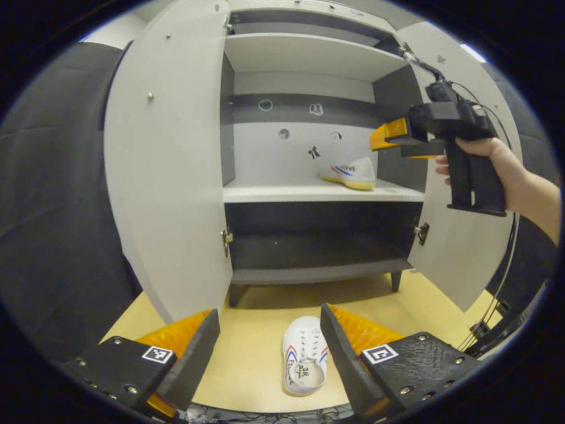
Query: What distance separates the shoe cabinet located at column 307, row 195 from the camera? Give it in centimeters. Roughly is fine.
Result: Roughly 38cm
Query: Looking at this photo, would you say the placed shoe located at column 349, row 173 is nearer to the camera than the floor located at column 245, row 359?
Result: No
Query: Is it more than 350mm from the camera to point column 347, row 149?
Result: Yes
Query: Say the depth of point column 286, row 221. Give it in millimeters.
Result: Roughly 652mm
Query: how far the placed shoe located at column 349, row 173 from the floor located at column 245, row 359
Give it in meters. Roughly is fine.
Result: Roughly 0.52m
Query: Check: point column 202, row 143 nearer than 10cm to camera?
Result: No
